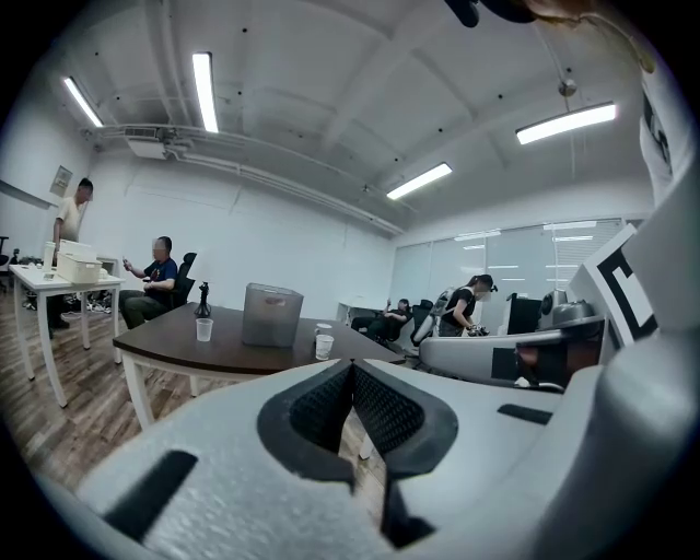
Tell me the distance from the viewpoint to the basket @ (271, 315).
0.62m
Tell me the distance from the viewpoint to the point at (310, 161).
2.85m
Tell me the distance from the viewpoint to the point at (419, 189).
3.51m
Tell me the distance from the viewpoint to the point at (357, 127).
2.26m
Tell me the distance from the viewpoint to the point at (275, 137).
2.49m
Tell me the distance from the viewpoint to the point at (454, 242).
2.81m
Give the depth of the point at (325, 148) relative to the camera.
2.83m
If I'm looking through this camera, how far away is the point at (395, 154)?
2.72m
